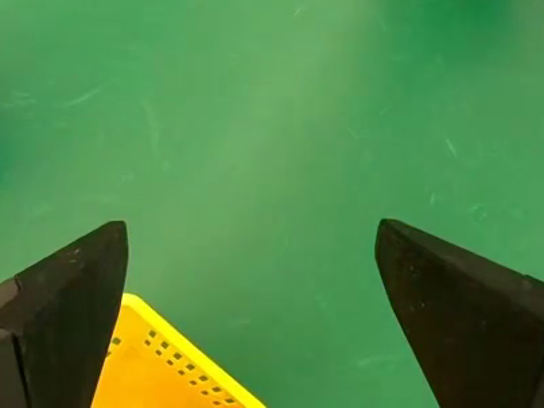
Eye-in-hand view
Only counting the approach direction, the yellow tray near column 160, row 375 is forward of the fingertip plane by 7 centimetres.
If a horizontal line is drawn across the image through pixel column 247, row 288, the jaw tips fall above it.
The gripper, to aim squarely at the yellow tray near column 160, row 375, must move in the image down.
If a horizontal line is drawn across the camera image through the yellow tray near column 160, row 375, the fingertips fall above it.
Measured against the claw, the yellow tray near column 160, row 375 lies left.
